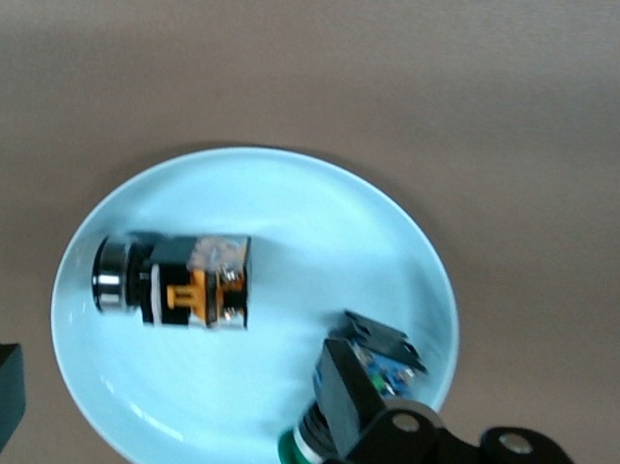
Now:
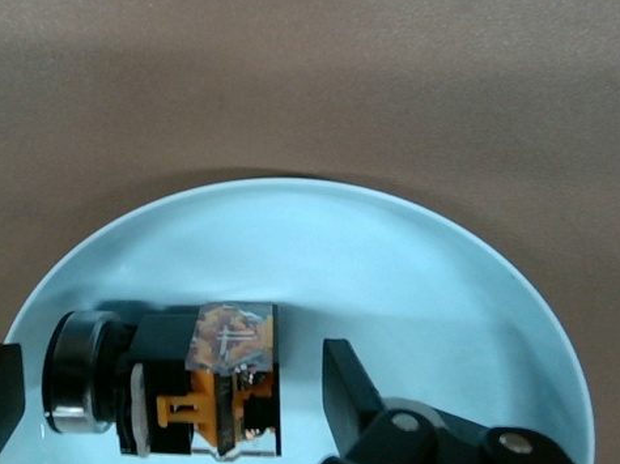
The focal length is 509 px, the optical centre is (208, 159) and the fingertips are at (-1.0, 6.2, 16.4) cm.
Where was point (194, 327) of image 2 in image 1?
[193, 247]
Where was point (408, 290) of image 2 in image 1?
[342, 231]
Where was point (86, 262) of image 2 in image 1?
[119, 202]
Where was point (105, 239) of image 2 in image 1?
[133, 187]
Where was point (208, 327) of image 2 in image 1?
[203, 248]
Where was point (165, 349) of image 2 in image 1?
[173, 257]
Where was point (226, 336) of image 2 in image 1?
[215, 253]
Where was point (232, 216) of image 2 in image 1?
[222, 173]
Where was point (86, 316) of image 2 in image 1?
[120, 240]
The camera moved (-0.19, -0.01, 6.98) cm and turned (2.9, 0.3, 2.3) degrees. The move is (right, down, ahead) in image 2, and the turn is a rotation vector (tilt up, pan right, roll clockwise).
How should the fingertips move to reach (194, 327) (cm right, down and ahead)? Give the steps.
Same point in image 1: (193, 247)
Lens distortion: small
Corrected for the turn = (193, 247) rotated by (-2.9, -0.3, -2.3) degrees = (194, 274)
Parallax in y = 274 - 327 = -53 px
Pixels from centre = 274 - 159 = 115 px
Depth = (focal length * move down - pixels from centre * move ahead) / parallax = (509 * (-0.01) - 115 * 6.98) / (-53) = (-5.09 - 802.7) / (-53) = -807.79 / (-53) = 15.2 cm
Right of the camera = (x - centre x) * depth / focal length = (194 - 208) * 15.2 / 509 = -0.4 cm
Down from the camera = (y - centre y) * depth / focal length = (327 - 159) * 15.2 / 509 = 5.0 cm
Offset = (right, down, depth) - fingertips = (-0.4, 5.0, 15.2) - (-1.0, 6.2, 16.4) = (0.6, -1.2, -1.2) cm
Is that point where the fingertips would close? maybe
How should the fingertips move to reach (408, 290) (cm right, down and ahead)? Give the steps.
Same point in image 1: (342, 231)
Lens distortion: small
Corrected for the turn = (342, 231) rotated by (-2.9, -0.3, -2.3) degrees = (344, 252)
Parallax in x = 344 - 408 = -64 px
Pixels from centre = 344 - 208 = 136 px
Depth = (focal length * move right - pixels from centre * move ahead) / parallax = (509 * (-0.19) - 136 * 6.98) / (-64) = (-96.71 - 949.28) / (-64) = -1045.99 / (-64) = 16.3 cm
Right of the camera = (x - centre x) * depth / focal length = (408 - 208) * 16.3 / 509 = 6.4 cm
Down from the camera = (y - centre y) * depth / focal length = (290 - 159) * 16.3 / 509 = 4.2 cm
Offset = (right, down, depth) - fingertips = (6.4, 4.2, 16.3) - (-1.0, 6.2, 16.4) = (7.4, -2.0, -0.1) cm
Is that point where the fingertips would close? no
